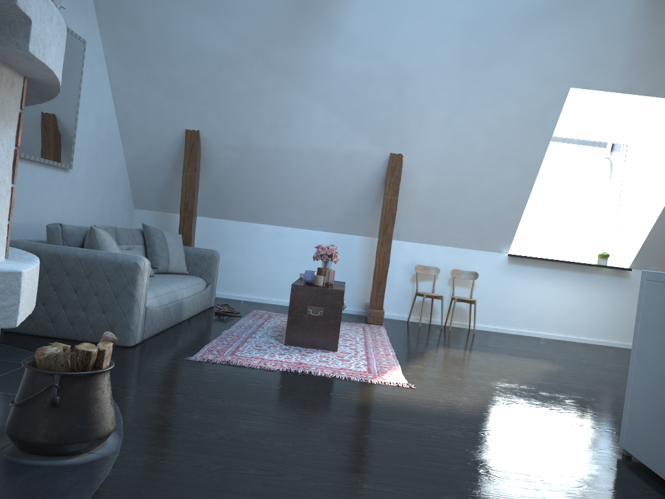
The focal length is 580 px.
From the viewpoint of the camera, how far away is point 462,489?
7.23 feet

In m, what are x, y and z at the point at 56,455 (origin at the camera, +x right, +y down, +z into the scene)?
(-0.99, 0.74, 2.06)

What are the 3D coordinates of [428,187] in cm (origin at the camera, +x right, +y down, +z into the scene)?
(107, -69, 641)

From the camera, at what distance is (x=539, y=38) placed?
522 cm

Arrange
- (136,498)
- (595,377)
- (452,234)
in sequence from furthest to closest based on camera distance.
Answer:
(452,234) → (595,377) → (136,498)

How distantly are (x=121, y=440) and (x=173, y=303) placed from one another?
252 centimetres

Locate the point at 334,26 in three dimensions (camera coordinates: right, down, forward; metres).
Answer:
(0.02, -2.06, 5.33)

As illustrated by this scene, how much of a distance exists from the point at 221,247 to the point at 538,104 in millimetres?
3897

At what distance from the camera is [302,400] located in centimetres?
312

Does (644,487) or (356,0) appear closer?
(644,487)

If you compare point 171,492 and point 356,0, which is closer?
point 171,492

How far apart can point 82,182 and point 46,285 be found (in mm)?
2065

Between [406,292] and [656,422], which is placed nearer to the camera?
[656,422]

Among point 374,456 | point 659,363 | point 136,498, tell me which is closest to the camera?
point 136,498

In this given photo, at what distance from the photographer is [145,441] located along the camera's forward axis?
90.4 inches

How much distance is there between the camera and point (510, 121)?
228 inches

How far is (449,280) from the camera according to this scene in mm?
6954

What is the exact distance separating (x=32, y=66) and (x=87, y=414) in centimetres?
126

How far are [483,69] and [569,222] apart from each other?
61.1 ft

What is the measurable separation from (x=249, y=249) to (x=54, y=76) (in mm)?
4898

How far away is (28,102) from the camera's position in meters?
2.79

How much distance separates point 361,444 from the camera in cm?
256

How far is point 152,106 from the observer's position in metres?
6.08
